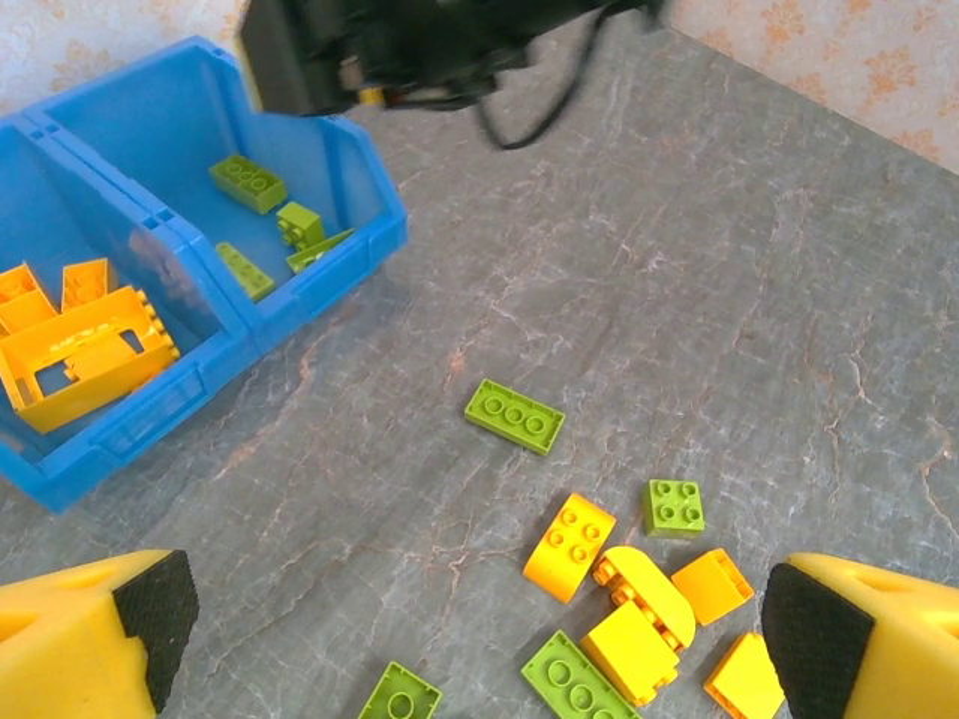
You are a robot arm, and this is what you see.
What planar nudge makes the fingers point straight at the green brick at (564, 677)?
Right 4.7 centimetres / down 22.4 centimetres.
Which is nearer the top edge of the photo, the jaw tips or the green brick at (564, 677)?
The jaw tips.
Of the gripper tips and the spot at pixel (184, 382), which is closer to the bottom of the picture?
The gripper tips.
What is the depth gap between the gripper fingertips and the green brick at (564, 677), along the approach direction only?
Approx. 14.5 centimetres.
